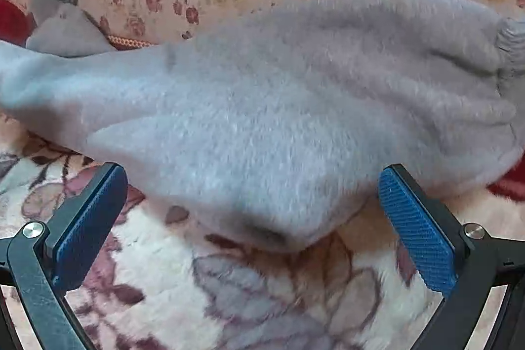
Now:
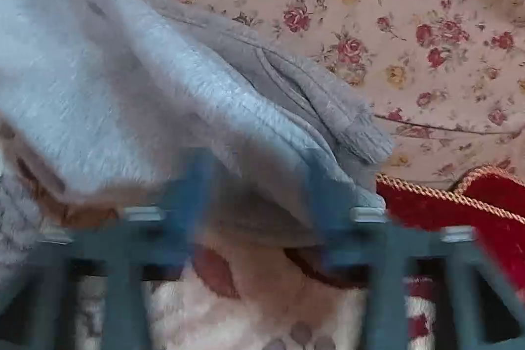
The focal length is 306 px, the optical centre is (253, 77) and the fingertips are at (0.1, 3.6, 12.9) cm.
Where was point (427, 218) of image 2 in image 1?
out of view
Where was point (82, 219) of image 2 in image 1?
[312, 257]
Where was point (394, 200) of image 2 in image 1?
out of view
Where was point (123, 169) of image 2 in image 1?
[338, 186]
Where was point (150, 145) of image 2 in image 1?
[350, 147]
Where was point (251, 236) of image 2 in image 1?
[454, 190]
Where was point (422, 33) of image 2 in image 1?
out of view
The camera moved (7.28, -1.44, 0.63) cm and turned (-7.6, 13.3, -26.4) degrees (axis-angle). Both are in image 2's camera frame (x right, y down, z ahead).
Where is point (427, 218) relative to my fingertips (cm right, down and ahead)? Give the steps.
Same point in image 1: out of view, so can't triangulate
Estimated depth ~ 26.0 cm
Right of the camera ~ 18.5 cm
Down from the camera ~ 14.9 cm
From the fingertips = (right, down, depth) - fingertips = (18.5, 14.9, 26.0) - (0.1, 3.6, 12.9) = (18.4, 11.3, 13.1) cm
Is that point where the fingertips would close? no
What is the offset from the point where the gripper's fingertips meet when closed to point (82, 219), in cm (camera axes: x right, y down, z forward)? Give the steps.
Same point in image 1: (312, 257)
Lens distortion: too large to triangulate
Estimated depth ~ 18.6 cm
Right of the camera ~ -12.9 cm
Down from the camera ~ 10.7 cm
From the fingertips = (right, down, depth) - fingertips = (-12.9, 10.7, 18.6) - (0.1, 3.6, 12.9) = (-13.0, 7.1, 5.7) cm
Is that point where the fingertips would close? no
